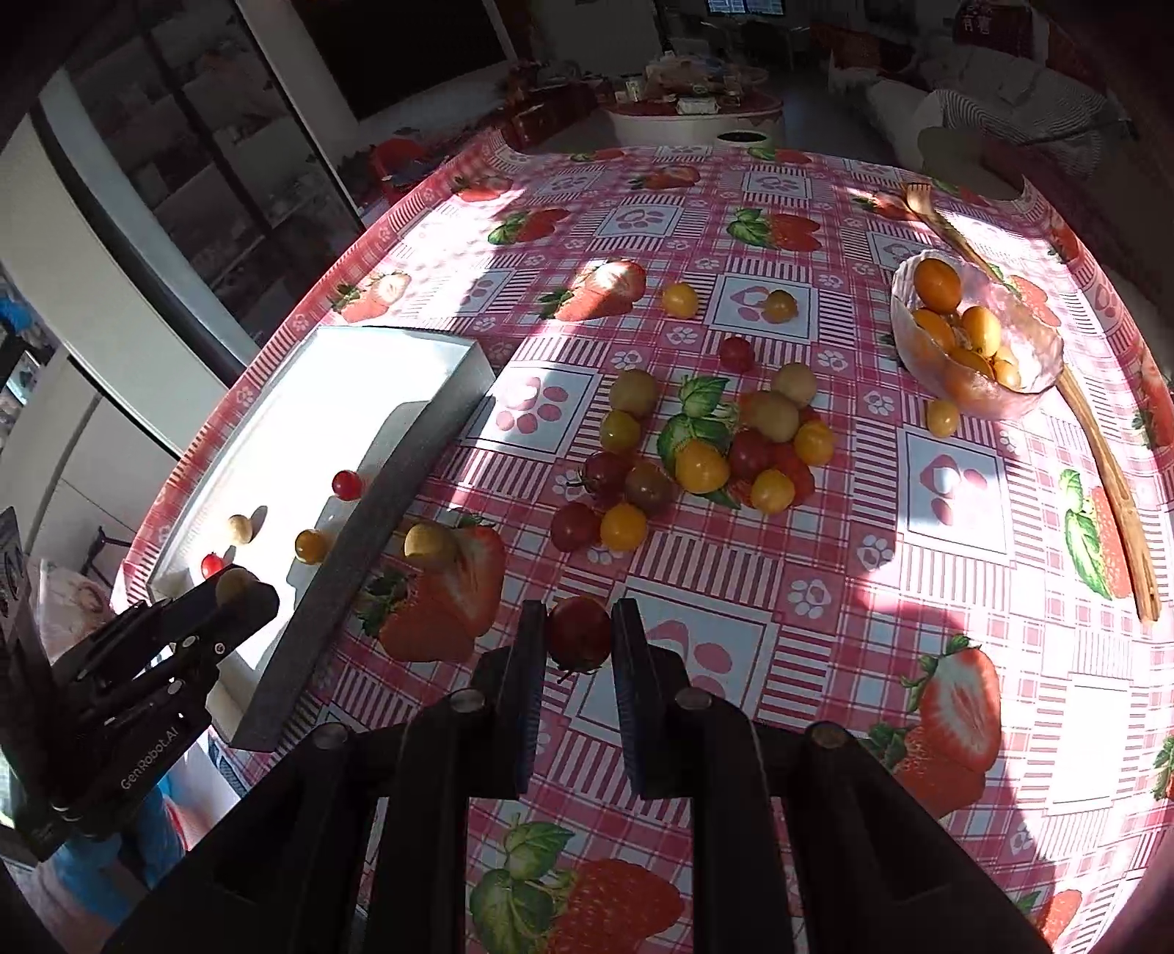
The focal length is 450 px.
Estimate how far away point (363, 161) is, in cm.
155.5
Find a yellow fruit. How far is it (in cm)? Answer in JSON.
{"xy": [813, 439], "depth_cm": 19.1}
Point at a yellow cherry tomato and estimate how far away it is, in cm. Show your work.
Pixel: (625, 525)
Edge pixels: (605, 545), (640, 511)
Size in pixels = √((640 - 605)² + (545 - 511)²) = 49 px
Physical size ≈ 2.2 cm
Distance = focal length · physical size / size in pixels = 450 · 2.2 / 49 = 20.2 cm
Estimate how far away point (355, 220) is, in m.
1.66
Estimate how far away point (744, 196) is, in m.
0.35
